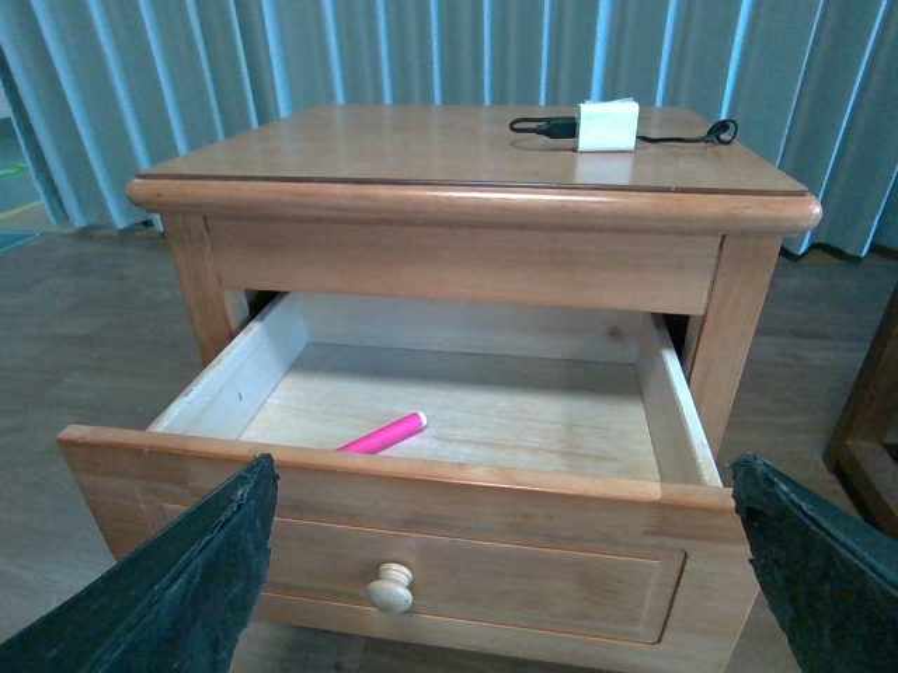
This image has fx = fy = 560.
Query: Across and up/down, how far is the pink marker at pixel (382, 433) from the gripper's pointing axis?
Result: Left 63 millimeters, down 216 millimeters.
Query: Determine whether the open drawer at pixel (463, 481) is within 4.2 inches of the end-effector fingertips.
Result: No.
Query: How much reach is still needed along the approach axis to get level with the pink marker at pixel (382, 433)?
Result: 273 millimeters.
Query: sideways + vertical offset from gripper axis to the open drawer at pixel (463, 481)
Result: Left 2 millimeters, down 121 millimeters.
